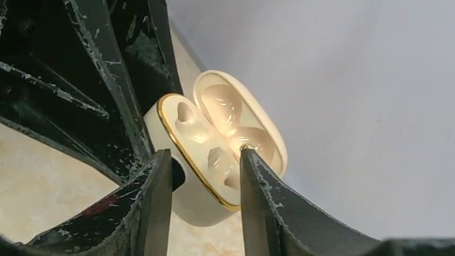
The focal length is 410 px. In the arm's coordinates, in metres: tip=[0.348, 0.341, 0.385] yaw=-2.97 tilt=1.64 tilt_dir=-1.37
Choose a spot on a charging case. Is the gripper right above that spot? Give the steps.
Charging case: at (204, 128)
Where the gripper would land: (202, 163)
Gap right in the picture ≈ 0.000 m
Gap up in the picture ≈ 0.016 m
Picture right, in the arm's axes = (cos(yaw), sin(yaw)) = (cos(-2.97), sin(-2.97)) = (-0.985, -0.171)
Picture up, in the arm's axes = (-sin(yaw), cos(yaw)) = (0.171, -0.985)
Move = gap right × picture right + gap up × picture up = 0.000 × (-0.985, -0.171) + 0.016 × (0.171, -0.985) = (0.003, -0.016) m
New position = tip + move = (0.348, 0.341) + (0.003, -0.016) = (0.351, 0.325) m
Length of the move = √(0.003² + (-0.016)²) = 0.016 m
Lined up (within 0.02 m)? 0.016 < 0.02, so yes
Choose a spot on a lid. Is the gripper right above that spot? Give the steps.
Lid: at (229, 106)
Where the gripper would land: (202, 163)
Gap right in the picture ≈ 0.008 m
Gap up in the picture ≈ 0.026 m
Picture right, in the arm's axes = (cos(yaw), sin(yaw)) = (cos(-2.97), sin(-2.97)) = (-0.985, -0.171)
Picture up, in the arm's axes = (-sin(yaw), cos(yaw)) = (0.171, -0.985)
Move = gap right × picture right + gap up × picture up = 0.008 × (-0.985, -0.171) + 0.026 × (0.171, -0.985) = (-0.003, -0.027) m
New position = tip + move = (0.348, 0.341) + (-0.003, -0.027) = (0.345, 0.314) m
Length of the move = √((-0.003)² + (-0.027)²) = 0.027 m
Lined up (within 0.02 m)? 0.027 ≥ 0.02, so no
